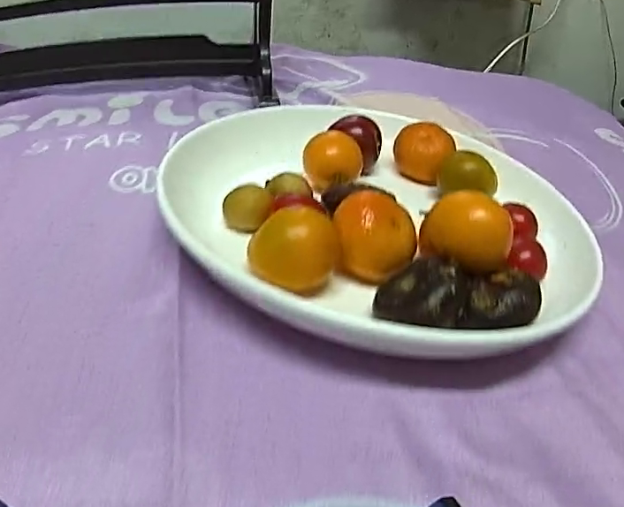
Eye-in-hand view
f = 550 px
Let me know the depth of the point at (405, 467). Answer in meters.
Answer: 0.191 meters or so.
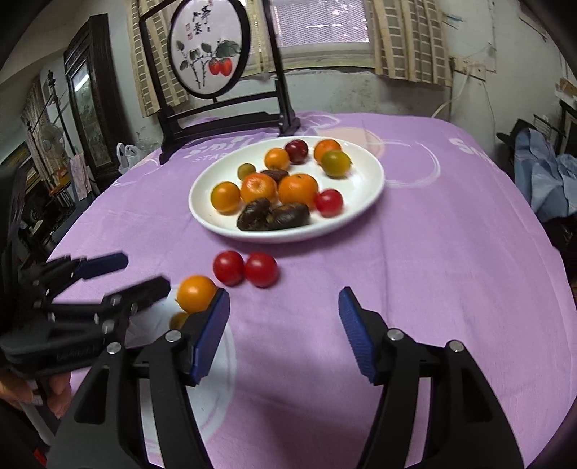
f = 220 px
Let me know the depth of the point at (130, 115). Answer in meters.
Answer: 1.150 meters or so.
